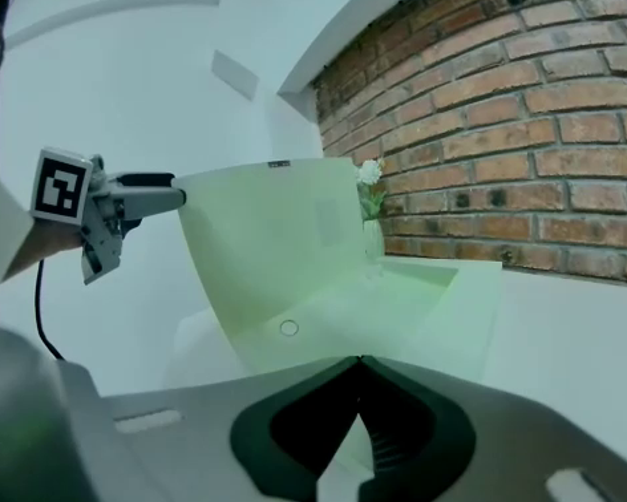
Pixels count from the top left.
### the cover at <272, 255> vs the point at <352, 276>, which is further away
The point at <352, 276>.

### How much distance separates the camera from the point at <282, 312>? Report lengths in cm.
34.4 cm.

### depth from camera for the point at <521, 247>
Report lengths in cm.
25.6 cm.

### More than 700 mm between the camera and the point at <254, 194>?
No.

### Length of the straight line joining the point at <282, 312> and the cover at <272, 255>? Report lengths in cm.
10.0 cm.

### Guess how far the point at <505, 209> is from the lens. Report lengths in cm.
27.1 cm.

